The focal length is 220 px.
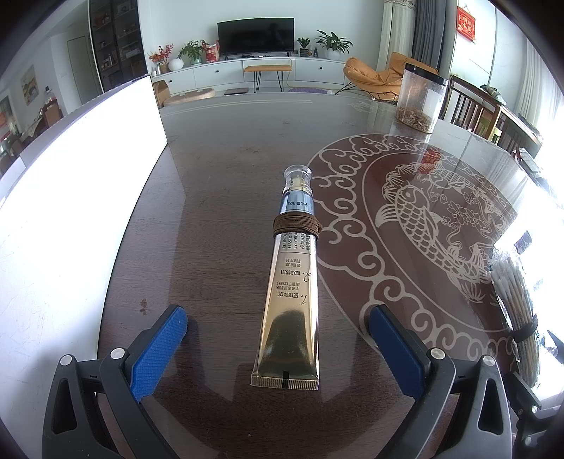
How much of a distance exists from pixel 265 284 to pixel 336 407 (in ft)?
0.27

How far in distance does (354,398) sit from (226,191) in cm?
17.6

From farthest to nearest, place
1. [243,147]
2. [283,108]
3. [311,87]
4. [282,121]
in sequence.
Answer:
1. [311,87]
2. [283,108]
3. [282,121]
4. [243,147]

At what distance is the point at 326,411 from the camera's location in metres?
0.09

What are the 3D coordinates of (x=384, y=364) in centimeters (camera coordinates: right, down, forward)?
(6.0, 6.6, 9.7)

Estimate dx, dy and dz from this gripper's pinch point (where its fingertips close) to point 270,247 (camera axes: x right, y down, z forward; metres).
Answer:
(-0.004, -0.033, 0.014)

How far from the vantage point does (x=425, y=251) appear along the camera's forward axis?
14.0 centimetres

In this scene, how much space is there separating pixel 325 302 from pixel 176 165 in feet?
0.66

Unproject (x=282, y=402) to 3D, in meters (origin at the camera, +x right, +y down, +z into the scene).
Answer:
(0.003, 0.079, 0.089)

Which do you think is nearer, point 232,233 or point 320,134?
point 232,233

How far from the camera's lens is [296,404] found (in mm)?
88

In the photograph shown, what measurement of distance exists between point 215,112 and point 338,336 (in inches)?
14.01

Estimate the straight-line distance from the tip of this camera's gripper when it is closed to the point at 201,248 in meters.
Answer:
0.06

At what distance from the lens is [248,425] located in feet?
0.26

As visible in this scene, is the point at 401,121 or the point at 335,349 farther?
the point at 401,121

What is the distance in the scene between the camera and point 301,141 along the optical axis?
23.0 centimetres

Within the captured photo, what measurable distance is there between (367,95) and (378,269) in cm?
232.9

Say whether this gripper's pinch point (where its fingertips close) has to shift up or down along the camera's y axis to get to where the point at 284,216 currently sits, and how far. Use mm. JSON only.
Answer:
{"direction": "up", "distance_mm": 52}

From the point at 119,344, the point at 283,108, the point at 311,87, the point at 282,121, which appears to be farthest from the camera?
the point at 311,87

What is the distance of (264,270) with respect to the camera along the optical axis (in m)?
0.13

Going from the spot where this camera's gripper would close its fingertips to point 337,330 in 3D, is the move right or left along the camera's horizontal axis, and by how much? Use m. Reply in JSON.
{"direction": "right", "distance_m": 0.034}

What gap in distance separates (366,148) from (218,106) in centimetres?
26.6

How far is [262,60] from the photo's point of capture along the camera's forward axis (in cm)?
181.9

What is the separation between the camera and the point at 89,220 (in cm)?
10.6

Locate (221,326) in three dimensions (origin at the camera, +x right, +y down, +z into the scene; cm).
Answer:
(-3.1, 4.5, 11.3)

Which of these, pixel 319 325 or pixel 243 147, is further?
pixel 243 147

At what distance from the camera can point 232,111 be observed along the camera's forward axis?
0.980 feet
